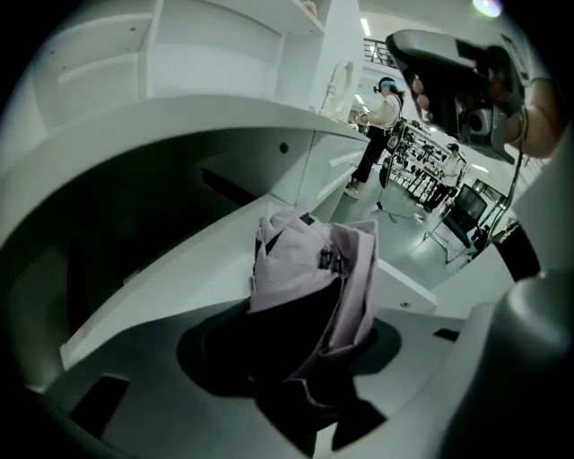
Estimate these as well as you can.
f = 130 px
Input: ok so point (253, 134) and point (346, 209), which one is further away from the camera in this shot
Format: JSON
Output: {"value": "point (346, 209)"}
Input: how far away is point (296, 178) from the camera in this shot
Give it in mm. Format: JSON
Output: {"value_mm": 197}
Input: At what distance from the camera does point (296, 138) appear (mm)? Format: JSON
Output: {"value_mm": 163}
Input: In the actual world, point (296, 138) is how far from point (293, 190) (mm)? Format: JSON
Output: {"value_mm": 77}
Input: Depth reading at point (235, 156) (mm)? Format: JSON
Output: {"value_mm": 231}
